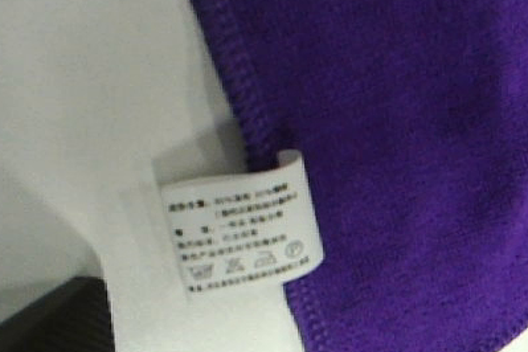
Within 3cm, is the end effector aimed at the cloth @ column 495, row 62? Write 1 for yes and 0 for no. 0
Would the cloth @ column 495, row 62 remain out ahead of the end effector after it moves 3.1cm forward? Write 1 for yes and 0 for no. 1
